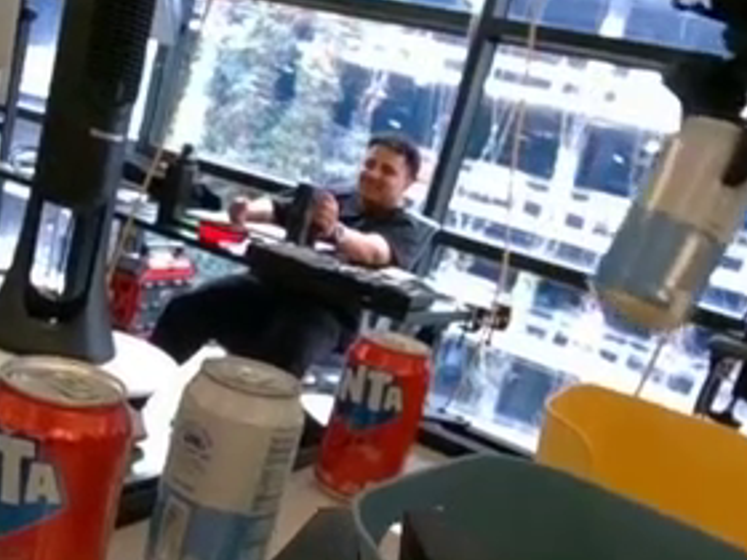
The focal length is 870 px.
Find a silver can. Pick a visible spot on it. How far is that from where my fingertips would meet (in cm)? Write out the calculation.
Where the fingertips would meet: at (362, 551), depth ≈ 11.0 cm
Silver can: at (241, 414), depth ≈ 42.9 cm
Forward = object depth - fingertip depth = 42.9 - 11.0 = 31.9 cm
Right of the fingertips ≈ -3.1 cm
Down from the fingertips ≈ -1.2 cm
Straight-line distance = √(forward² + right² + down²) = √(31.9² + (-3.1)² + (-1.2)²) = 32.1 cm
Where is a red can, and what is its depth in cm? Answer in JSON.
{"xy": [52, 441], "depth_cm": 35.1}
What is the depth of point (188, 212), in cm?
284.1
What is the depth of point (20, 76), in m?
3.89
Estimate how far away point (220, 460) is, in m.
0.43
